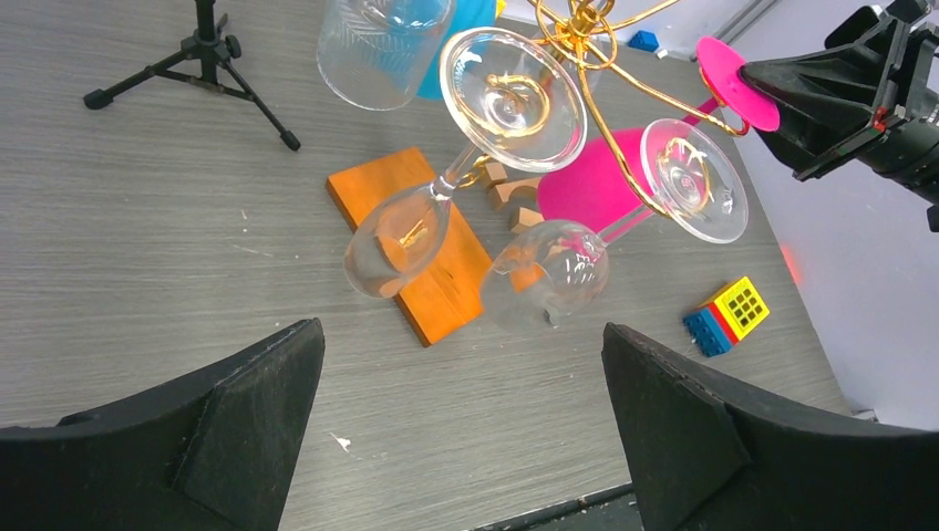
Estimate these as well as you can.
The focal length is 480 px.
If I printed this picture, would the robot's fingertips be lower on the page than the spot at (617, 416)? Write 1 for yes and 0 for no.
0
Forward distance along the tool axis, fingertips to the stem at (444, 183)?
about 12.0 centimetres
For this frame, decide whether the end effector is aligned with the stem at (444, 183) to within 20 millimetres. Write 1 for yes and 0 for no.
0
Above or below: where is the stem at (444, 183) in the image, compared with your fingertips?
above
